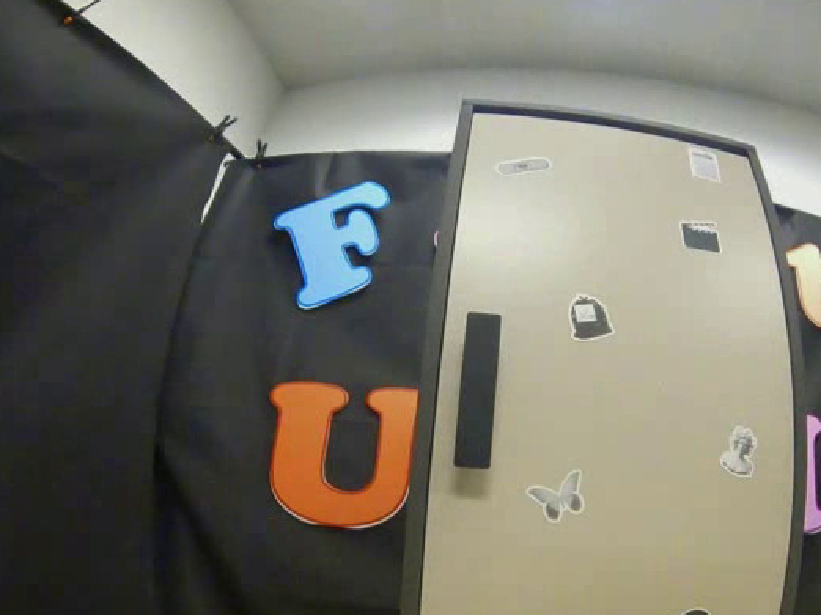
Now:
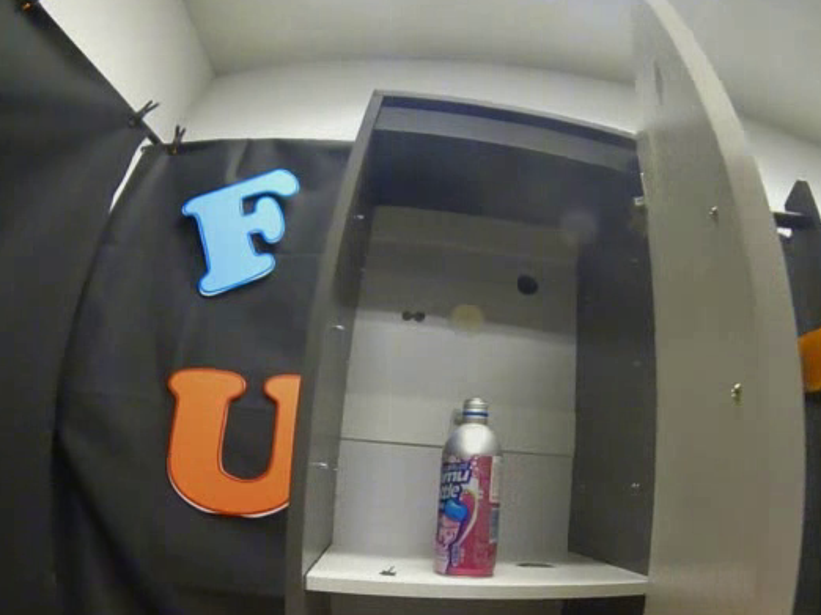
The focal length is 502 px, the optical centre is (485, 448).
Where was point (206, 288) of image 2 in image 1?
[304, 301]
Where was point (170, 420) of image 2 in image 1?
[273, 433]
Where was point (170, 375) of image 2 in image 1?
[272, 388]
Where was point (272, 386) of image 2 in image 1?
[376, 398]
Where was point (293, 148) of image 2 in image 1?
[379, 160]
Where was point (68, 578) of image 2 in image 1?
[164, 584]
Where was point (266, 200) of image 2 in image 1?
[358, 213]
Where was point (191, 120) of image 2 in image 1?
[270, 134]
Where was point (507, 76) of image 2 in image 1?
[581, 82]
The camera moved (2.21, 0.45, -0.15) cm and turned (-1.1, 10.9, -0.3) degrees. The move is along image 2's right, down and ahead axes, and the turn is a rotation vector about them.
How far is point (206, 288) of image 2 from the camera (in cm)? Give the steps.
In image 1: (304, 301)
Lens distortion: too large to triangulate
Depth ≈ 87.2 cm
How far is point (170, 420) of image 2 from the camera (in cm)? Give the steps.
In image 1: (273, 433)
Lens distortion: too large to triangulate
Depth ≈ 80.3 cm
